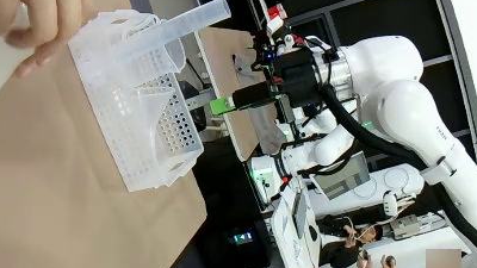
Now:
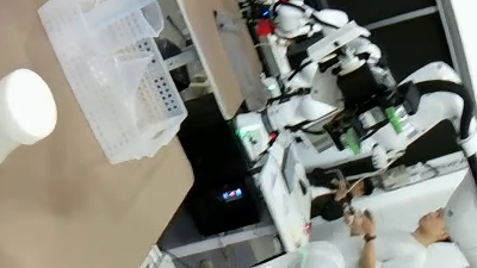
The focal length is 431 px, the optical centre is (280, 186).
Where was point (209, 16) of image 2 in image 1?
[228, 59]
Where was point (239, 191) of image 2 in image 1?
[249, 234]
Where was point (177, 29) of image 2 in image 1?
[195, 73]
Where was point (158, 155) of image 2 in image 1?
[174, 186]
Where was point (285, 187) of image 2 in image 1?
[295, 232]
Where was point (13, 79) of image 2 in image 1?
moved
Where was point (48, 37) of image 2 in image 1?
[75, 66]
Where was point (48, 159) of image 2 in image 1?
[70, 180]
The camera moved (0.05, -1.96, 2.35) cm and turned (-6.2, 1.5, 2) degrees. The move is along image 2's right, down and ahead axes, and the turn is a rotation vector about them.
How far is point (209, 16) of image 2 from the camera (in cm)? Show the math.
Match in image 1: (228, 59)
Lens distortion: too large to triangulate
Estimated depth ~ 188.5 cm
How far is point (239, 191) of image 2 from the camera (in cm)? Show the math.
Match in image 1: (249, 234)
Lens distortion: small
Without the rotation = (249, 234) rotated by (6.2, -1.5, -2) degrees = (239, 188)
Shift in y = 188 - 191 = -3 px, too small to triangulate
Estimated depth ~ 293.7 cm
